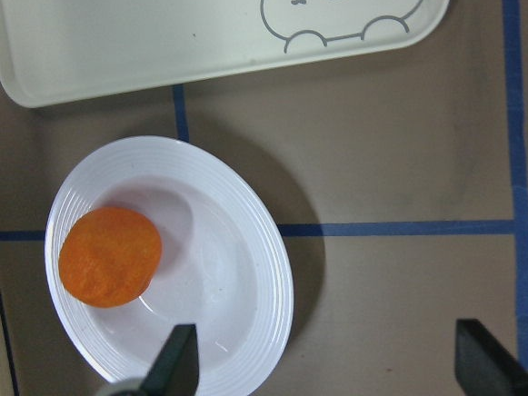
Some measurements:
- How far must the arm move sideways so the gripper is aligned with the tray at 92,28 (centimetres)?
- Left: 17.9 centimetres
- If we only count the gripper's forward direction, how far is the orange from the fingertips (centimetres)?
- 14.2 centimetres
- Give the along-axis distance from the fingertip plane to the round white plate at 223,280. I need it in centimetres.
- 18.2 centimetres
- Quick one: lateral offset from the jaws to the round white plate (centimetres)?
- Left: 6.9 centimetres
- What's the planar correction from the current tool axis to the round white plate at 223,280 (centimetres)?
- Left: 6.9 centimetres, down: 4.6 centimetres
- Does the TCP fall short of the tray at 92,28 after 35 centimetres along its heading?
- No
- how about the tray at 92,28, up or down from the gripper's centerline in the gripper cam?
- Up
